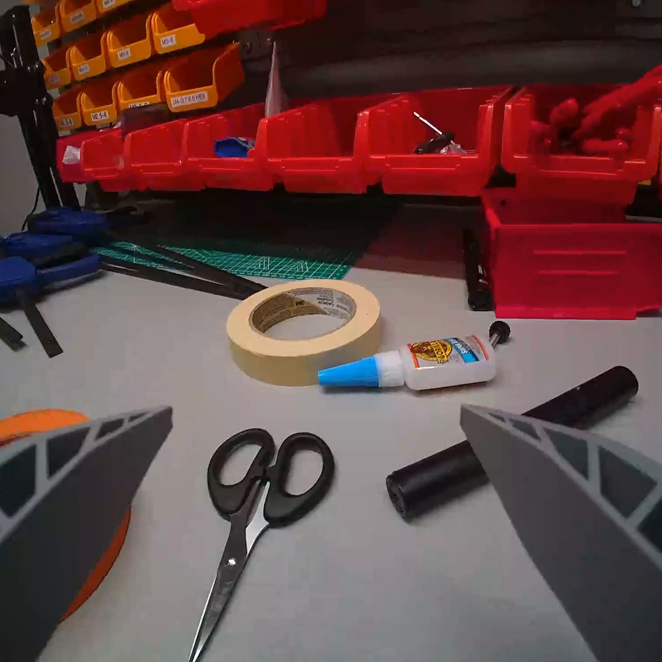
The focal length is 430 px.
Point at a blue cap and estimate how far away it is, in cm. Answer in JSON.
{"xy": [361, 373], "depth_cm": 26.4}
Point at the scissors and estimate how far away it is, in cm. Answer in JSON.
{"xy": [258, 502], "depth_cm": 20.4}
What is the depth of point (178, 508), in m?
0.207
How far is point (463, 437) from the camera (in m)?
0.228
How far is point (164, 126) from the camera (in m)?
0.534
